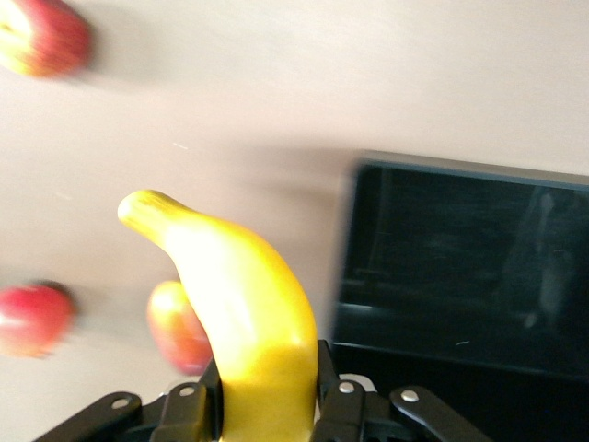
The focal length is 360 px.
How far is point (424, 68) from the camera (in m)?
0.298
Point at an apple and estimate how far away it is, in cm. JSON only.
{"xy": [46, 40], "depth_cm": 27.3}
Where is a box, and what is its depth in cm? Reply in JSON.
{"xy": [463, 301], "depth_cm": 37.0}
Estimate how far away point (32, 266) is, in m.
0.415
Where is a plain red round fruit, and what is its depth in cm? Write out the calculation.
Position in the image: (35, 312)
Endpoints: (37, 284), (37, 355)
Size in the image = 355 − 284 = 71 px
Actual size ≈ 7.9 cm
Depth = focal length × actual size ÷ size in the image = 360 × 7.9 ÷ 71 = 40.1 cm
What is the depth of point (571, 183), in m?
0.317
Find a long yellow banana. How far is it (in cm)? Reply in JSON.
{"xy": [250, 303], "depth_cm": 11.9}
